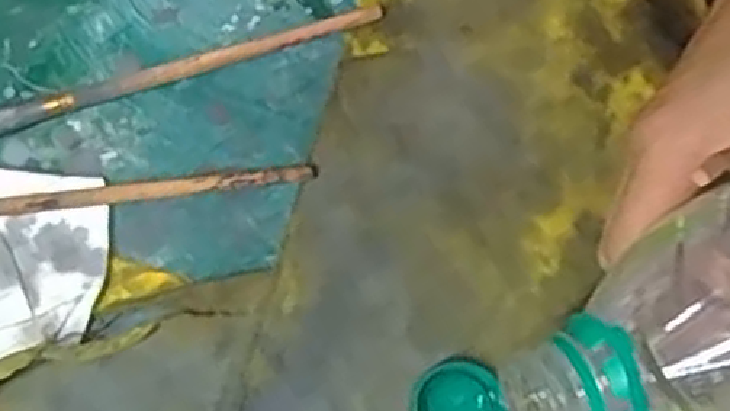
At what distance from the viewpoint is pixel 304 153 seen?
38.8 centimetres

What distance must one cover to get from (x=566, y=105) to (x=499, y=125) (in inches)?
1.09

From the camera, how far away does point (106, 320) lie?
0.360 metres

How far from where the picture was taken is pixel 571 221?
397 millimetres

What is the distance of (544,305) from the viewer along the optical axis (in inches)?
15.33

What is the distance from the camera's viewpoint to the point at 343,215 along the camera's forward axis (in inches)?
15.02

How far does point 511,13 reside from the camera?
0.411 metres

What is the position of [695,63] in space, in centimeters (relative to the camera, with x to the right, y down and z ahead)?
(10.5, -4.7, 34.3)

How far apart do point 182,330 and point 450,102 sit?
13.5 cm

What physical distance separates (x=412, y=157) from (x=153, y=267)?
10.7 cm

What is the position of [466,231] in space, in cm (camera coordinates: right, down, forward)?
(3.7, 0.9, 39.2)

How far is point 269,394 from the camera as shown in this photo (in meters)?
0.360

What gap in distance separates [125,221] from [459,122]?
13.4cm

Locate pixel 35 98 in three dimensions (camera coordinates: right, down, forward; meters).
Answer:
(-0.126, -0.041, 0.373)

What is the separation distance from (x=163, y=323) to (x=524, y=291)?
133 mm

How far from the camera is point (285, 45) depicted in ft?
1.288

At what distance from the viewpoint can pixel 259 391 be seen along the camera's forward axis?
35.9cm
